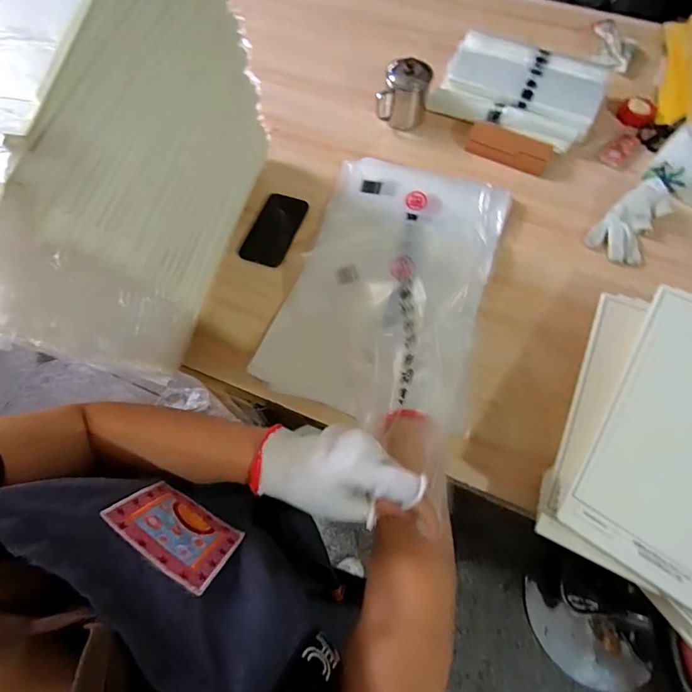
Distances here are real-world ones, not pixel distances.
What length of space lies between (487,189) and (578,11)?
579 millimetres

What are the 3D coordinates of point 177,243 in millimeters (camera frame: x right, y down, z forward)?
(-213, -130, 519)

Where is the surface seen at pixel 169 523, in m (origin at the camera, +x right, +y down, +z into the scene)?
(-0.124, 0.125, 0.288)

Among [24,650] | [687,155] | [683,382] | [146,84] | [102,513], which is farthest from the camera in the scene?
[687,155]

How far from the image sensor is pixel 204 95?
488 mm

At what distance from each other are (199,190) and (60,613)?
0.482m

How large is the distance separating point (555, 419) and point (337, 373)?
314 millimetres

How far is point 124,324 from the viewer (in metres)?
0.445

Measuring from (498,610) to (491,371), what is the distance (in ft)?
3.137

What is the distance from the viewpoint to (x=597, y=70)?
809mm

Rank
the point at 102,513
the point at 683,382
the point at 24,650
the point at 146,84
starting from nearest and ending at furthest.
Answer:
the point at 24,650 < the point at 102,513 < the point at 146,84 < the point at 683,382

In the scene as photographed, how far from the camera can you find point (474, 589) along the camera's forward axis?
3.928 ft

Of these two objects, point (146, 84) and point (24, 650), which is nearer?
point (24, 650)

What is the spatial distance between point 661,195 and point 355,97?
24.22 inches

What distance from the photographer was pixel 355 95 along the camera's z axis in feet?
2.910

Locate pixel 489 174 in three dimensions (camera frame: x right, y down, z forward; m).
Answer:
(0.277, -0.331, 0.792)

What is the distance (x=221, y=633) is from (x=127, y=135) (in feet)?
1.372

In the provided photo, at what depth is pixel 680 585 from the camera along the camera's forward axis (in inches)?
16.52

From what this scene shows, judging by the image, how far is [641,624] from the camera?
0.996 meters

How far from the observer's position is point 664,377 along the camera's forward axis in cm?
58.6

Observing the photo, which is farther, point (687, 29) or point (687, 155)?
point (687, 29)

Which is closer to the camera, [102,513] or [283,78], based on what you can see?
[102,513]

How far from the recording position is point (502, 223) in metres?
0.724
